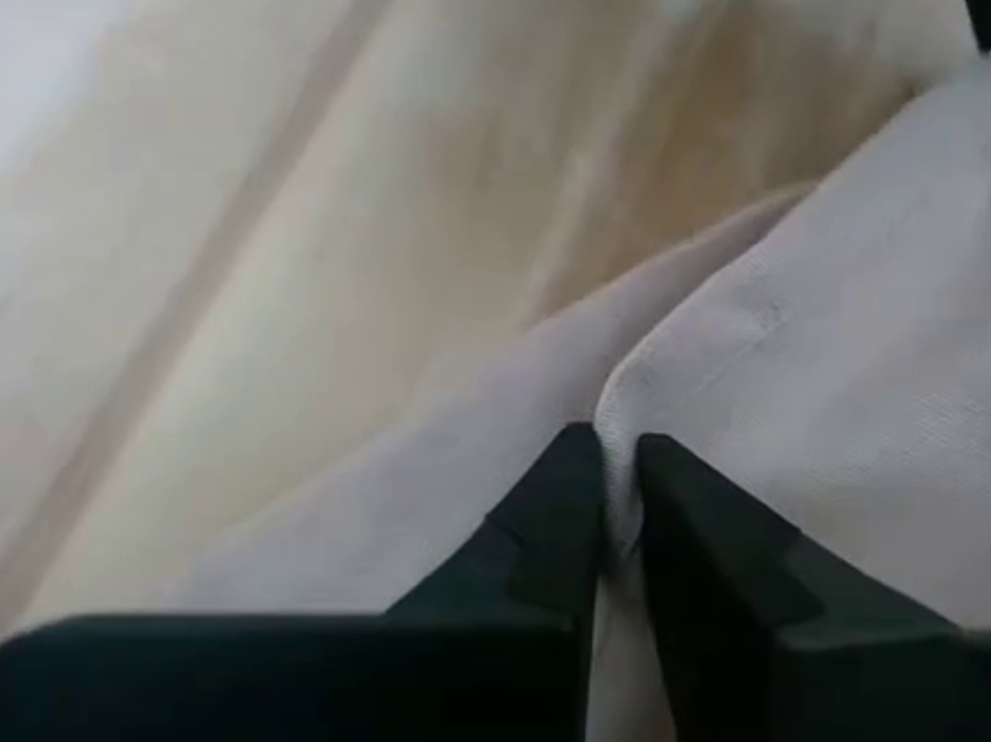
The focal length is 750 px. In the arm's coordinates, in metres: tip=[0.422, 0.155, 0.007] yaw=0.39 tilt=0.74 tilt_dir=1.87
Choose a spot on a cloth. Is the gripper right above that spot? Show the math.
Cloth: at (952, 351)
Where the gripper would land: (611, 466)
Gap right in the picture ≈ 0.059 m
Gap up in the picture ≈ 0.019 m
Picture right, in the arm's axes = (cos(yaw), sin(yaw)) = (cos(0.39), sin(0.39)) = (0.925, 0.380)
Picture up, in the arm's axes = (-sin(yaw), cos(yaw)) = (-0.380, 0.925)
Move = gap right * picture right + gap up * picture up = 0.059 * (0.925, 0.380) + 0.019 * (-0.380, 0.925) = (0.047, 0.040) m
Target = tip + move = (0.422, 0.155) + (0.047, 0.040) = (0.469, 0.195) m
Length of the move = sqrt(0.047^2 + 0.040^2) = 0.062 m
Lined up (within 0.02 m)? 0.062 >= 0.02, so no
